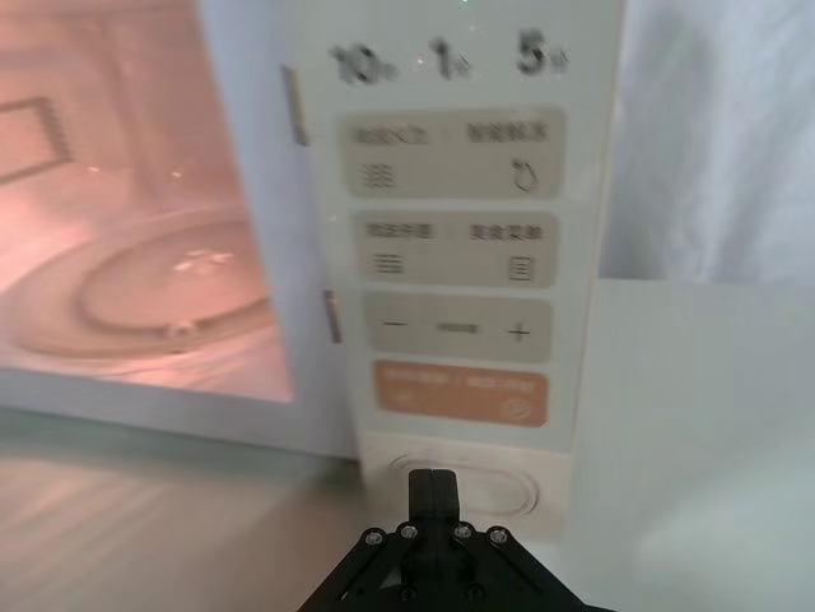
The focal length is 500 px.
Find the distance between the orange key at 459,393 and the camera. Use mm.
168 mm
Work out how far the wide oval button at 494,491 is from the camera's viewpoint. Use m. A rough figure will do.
0.19 m
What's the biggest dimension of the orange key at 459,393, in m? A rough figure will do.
0.06 m
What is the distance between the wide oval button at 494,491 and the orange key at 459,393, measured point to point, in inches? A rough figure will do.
2 in
